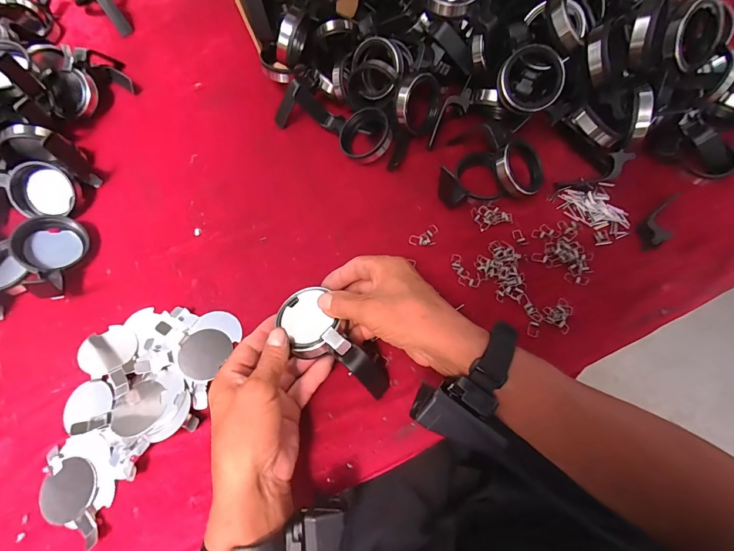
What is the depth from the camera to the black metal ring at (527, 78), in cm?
41.3
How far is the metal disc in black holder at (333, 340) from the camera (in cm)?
35.7
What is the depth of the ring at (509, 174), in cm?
44.4
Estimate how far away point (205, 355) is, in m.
0.392
